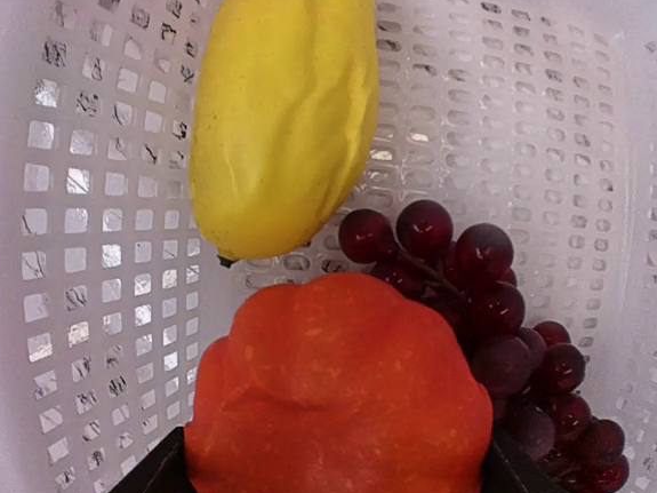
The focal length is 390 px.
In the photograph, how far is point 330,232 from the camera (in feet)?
0.528

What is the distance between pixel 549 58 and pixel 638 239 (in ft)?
0.314

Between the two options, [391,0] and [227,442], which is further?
[391,0]

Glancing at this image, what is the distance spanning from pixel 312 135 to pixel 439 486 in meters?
0.091

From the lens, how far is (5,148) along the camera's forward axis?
6.4 centimetres

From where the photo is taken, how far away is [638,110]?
0.463 ft

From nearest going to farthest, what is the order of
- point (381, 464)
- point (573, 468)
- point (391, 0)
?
1. point (381, 464)
2. point (573, 468)
3. point (391, 0)

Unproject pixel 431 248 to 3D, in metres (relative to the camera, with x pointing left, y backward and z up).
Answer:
(-0.035, -0.133, -0.001)

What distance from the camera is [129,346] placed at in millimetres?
118

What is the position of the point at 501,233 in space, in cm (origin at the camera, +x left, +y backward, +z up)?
(-5.9, -12.7, 0.4)

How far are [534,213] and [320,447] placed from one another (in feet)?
0.459

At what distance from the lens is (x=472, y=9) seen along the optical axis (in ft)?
0.491

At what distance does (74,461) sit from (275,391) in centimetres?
7.7

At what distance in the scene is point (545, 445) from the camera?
0.354ft

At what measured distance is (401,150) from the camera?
0.515 feet

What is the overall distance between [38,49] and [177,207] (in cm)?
7.9

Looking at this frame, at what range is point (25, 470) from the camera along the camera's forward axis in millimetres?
72

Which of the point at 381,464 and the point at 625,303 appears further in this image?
the point at 625,303

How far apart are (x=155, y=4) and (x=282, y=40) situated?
47 millimetres

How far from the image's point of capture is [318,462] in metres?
0.068

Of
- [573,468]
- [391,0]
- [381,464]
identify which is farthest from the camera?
[391,0]

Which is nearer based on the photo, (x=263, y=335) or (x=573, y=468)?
(x=263, y=335)

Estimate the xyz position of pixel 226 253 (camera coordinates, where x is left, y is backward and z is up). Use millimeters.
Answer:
(33, -123, -2)
